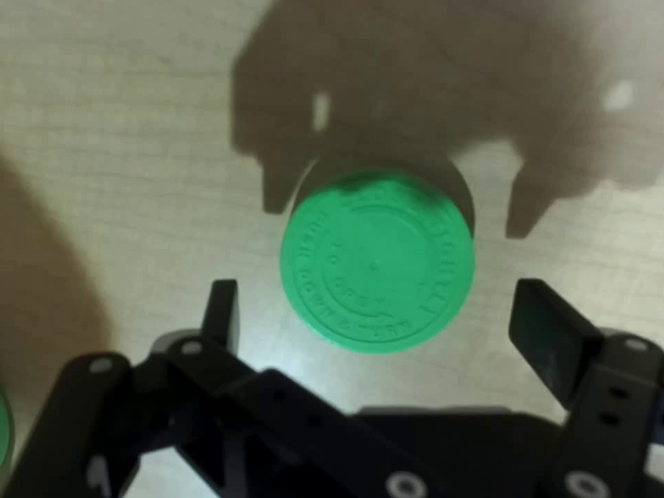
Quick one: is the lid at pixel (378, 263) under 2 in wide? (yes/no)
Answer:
No
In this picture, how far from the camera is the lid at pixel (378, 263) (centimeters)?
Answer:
Around 18.6 cm
